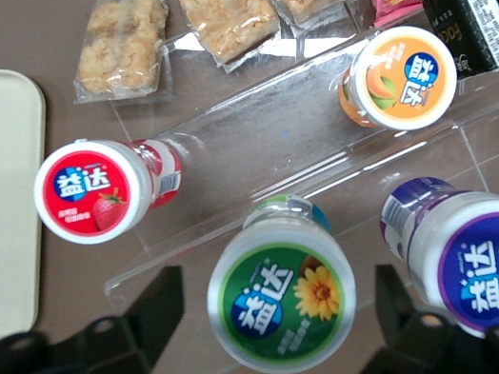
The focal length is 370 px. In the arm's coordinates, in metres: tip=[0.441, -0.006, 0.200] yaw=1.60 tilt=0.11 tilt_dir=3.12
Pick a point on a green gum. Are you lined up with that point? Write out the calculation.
Green gum: pixel (281, 293)
Where the gripper would land: (282, 272)
Gap right in the picture: about 0.002 m
Gap up in the picture: about 0.001 m
Picture right, in the arm's axes = (cos(yaw), sin(yaw)) = (cos(1.60), sin(1.60)) = (-0.029, 1.000)
Picture up, in the arm's axes = (-sin(yaw), cos(yaw)) = (-1.000, -0.029)
Move = gap right * picture right + gap up * picture up = 0.002 * (-0.029, 1.000) + 0.001 * (-1.000, -0.029) = (-0.001, 0.002) m
Goal = tip + move = (0.441, -0.006) + (-0.001, 0.002) = (0.440, -0.004) m
Distance to move = sqrt((-0.001)^2 + 0.002^2) = 0.002 m
Lined up (within 0.02 m)? 0.002 < 0.02, so yes
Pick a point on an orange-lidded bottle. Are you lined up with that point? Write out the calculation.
Orange-lidded bottle: pixel (400, 77)
Where the gripper would land: (282, 272)
Gap right in the picture: about 0.062 m
Gap up in the picture: about 0.087 m
Picture right, in the arm's axes = (cos(yaw), sin(yaw)) = (cos(1.60), sin(1.60)) = (-0.029, 1.000)
Picture up, in the arm's axes = (-sin(yaw), cos(yaw)) = (-1.000, -0.029)
Move = gap right * picture right + gap up * picture up = 0.062 * (-0.029, 1.000) + 0.087 * (-1.000, -0.029) = (-0.089, 0.059) m
Goal = tip + move = (0.441, -0.006) + (-0.089, 0.059) = (0.352, 0.053) m
Distance to move = sqrt((-0.089)^2 + 0.059^2) = 0.107 m
Lined up (within 0.02 m)? 0.107 >= 0.02, so no
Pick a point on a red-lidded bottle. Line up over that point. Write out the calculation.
Red-lidded bottle: pixel (92, 191)
Where the gripper would land: (282, 272)
Gap right in the picture: about -0.100 m
Gap up in the picture: about 0.031 m
Picture right, in the arm's axes = (cos(yaw), sin(yaw)) = (cos(1.60), sin(1.60)) = (-0.029, 1.000)
Picture up, in the arm's axes = (-sin(yaw), cos(yaw)) = (-1.000, -0.029)
Move = gap right * picture right + gap up * picture up = -0.100 * (-0.029, 1.000) + 0.031 * (-1.000, -0.029) = (-0.028, -0.101) m
Goal = tip + move = (0.441, -0.006) + (-0.028, -0.101) = (0.413, -0.107) m
Distance to move = sqrt((-0.028)^2 + (-0.101)^2) = 0.105 m
Lined up before moving (within 0.02 m)? 0.105 >= 0.02, so no
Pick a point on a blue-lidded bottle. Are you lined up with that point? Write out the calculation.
Blue-lidded bottle: pixel (489, 263)
Where the gripper would land: (282, 272)
Gap right in the picture: about 0.077 m
Gap up in the picture: about 0.010 m
Picture right, in the arm's axes = (cos(yaw), sin(yaw)) = (cos(1.60), sin(1.60)) = (-0.029, 1.000)
Picture up, in the arm's axes = (-sin(yaw), cos(yaw)) = (-1.000, -0.029)
Move = gap right * picture right + gap up * picture up = 0.077 * (-0.029, 1.000) + 0.010 * (-1.000, -0.029) = (-0.012, 0.077) m
Goal = tip + move = (0.441, -0.006) + (-0.012, 0.077) = (0.429, 0.071) m
Distance to move = sqrt((-0.012)^2 + 0.077^2) = 0.078 m
Lined up (within 0.02 m)? 0.078 >= 0.02, so no
